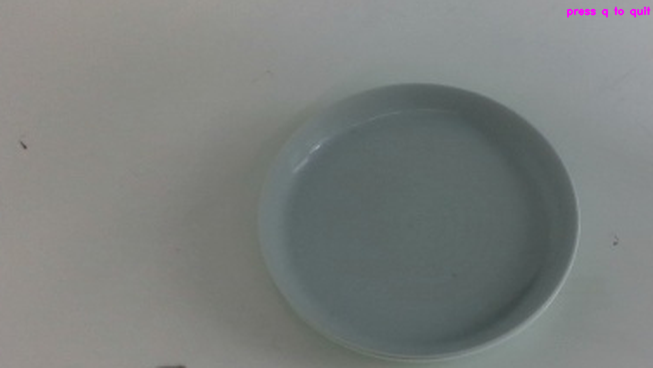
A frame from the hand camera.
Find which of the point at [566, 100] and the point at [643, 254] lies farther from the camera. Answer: Looks like the point at [566, 100].
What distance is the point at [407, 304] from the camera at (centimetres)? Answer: Approximately 44.7 centimeters.
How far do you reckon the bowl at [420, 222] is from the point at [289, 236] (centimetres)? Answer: My estimate is 8.1 centimeters.
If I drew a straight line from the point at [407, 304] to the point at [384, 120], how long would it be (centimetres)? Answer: 14.4 centimeters
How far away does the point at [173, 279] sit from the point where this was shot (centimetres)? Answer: Close to 48.3 centimeters.
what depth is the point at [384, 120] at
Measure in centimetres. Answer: Its depth is about 53.5 centimeters.
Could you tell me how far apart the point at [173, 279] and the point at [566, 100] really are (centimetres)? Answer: 28.5 centimeters
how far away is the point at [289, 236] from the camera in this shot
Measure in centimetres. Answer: Roughly 48.3 centimeters.
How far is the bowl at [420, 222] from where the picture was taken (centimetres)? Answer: 48.2 centimeters.
